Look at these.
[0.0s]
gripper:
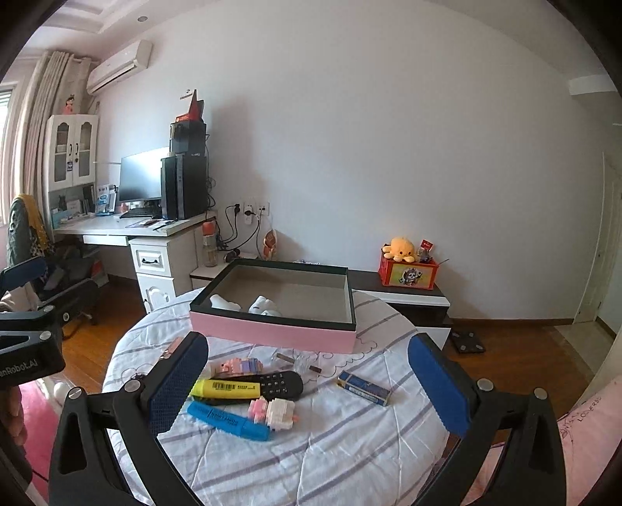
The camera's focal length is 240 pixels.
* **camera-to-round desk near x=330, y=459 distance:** 192 mm
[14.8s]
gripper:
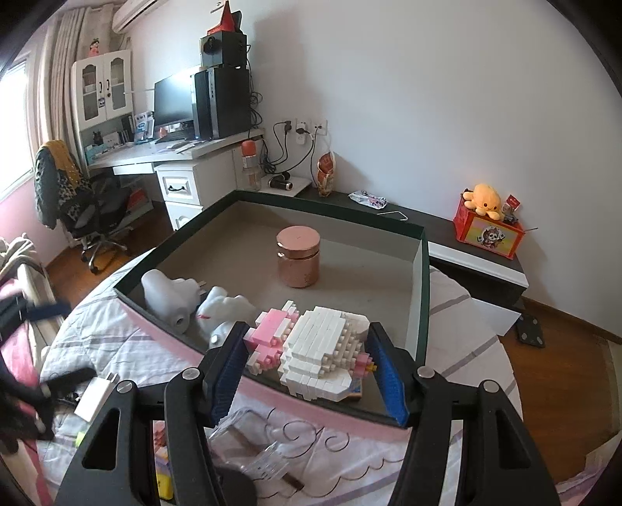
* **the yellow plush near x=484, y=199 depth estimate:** 759 mm
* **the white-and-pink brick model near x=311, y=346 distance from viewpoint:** 87 mm
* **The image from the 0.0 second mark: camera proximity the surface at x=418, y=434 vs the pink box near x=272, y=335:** The surface at x=418, y=434
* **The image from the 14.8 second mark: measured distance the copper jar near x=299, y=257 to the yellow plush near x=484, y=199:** 947 mm
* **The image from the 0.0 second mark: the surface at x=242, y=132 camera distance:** 1286 mm
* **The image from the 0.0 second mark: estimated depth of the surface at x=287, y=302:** 499 mm
